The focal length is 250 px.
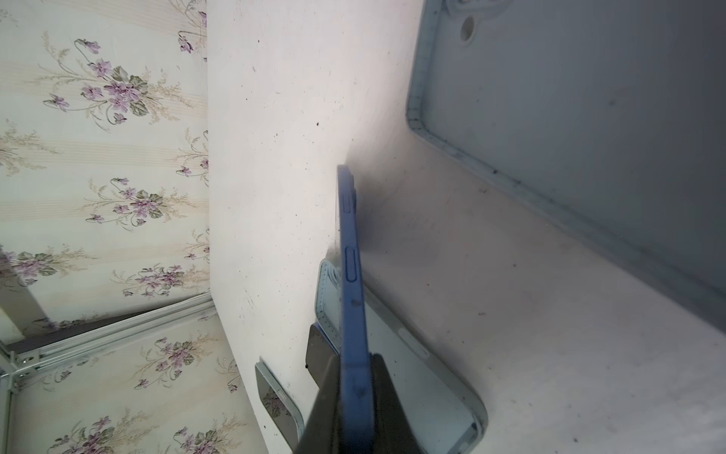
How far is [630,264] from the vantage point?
8.7 centimetres

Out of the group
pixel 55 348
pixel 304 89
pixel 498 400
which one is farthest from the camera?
pixel 55 348

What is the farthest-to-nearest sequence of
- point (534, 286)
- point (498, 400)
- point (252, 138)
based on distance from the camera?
point (252, 138)
point (498, 400)
point (534, 286)

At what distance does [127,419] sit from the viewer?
0.548 metres

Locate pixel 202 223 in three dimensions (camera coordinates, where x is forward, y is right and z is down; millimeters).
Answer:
(614, -373, -2)

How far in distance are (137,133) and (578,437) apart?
0.636 m

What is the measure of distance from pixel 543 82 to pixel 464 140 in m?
0.035

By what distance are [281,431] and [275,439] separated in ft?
0.337

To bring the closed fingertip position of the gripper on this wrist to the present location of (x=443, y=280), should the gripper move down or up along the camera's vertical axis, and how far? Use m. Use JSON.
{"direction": "up", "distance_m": 0.021}

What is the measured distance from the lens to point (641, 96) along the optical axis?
79 millimetres

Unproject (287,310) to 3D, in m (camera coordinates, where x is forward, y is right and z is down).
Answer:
(0.325, -0.089, 0.103)

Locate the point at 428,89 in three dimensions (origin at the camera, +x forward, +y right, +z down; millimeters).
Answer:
(130, 36, -64)

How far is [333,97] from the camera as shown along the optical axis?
7.44 inches

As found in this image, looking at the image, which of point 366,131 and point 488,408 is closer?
point 488,408

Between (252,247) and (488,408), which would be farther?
(252,247)

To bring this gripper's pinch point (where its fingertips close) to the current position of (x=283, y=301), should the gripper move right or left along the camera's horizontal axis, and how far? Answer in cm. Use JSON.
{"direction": "left", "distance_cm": 9.6}

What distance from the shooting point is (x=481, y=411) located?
0.447ft

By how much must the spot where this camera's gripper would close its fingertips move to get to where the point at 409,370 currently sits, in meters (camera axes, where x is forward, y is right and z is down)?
(0.078, 0.036, 0.042)

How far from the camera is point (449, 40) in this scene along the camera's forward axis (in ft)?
0.391

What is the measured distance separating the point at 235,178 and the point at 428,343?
0.359 meters

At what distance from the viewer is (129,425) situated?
54.3 centimetres

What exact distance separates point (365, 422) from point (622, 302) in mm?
98

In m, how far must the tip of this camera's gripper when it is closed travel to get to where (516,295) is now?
0.079

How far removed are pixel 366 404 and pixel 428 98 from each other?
5.00 inches

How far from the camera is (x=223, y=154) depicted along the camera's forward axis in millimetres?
422

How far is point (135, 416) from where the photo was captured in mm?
555

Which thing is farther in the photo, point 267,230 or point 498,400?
point 267,230
